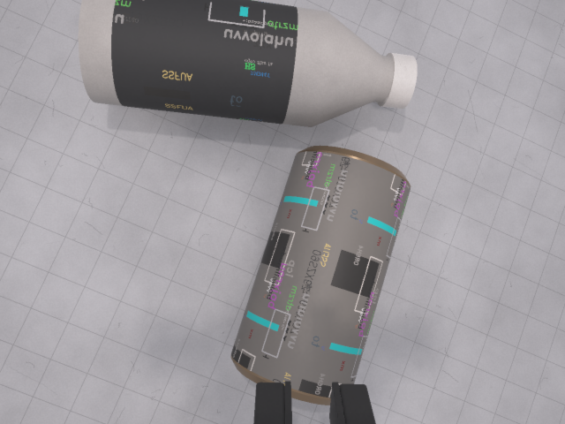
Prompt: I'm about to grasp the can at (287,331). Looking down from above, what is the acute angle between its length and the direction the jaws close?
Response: about 73 degrees

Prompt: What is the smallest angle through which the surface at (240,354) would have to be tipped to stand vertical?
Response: about 24 degrees

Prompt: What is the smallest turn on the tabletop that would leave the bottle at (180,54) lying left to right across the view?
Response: about 4 degrees

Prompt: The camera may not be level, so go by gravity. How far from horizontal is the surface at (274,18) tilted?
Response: about 22 degrees

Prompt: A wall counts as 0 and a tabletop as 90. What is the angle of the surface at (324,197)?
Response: about 60 degrees

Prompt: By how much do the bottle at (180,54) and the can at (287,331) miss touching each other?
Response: about 14 mm

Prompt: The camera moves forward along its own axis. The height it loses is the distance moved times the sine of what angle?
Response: about 81 degrees

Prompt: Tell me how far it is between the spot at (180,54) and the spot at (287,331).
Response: about 142 mm

